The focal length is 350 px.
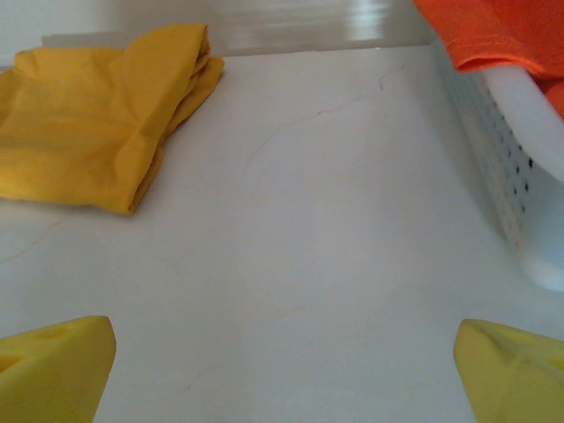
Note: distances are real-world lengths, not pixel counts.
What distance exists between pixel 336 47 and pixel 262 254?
11.76 inches

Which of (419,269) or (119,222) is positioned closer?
(419,269)

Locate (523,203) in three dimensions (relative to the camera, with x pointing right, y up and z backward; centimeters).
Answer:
(10.5, 0.4, -14.8)

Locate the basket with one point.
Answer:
[521,176]

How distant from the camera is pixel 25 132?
317 millimetres

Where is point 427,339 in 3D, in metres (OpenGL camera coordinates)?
(0.071, -0.061, -0.165)

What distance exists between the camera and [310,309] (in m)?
0.184

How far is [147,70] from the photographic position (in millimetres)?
326

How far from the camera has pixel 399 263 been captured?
0.194 m

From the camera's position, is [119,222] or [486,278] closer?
[486,278]

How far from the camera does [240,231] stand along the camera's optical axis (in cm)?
22.6

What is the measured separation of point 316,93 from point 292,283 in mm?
199

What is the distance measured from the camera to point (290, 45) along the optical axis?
40.8 cm

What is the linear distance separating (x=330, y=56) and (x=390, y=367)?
0.316 metres

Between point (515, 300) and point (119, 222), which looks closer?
point (515, 300)

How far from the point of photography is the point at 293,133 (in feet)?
0.944

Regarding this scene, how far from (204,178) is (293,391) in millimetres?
166

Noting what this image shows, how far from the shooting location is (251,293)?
0.641ft
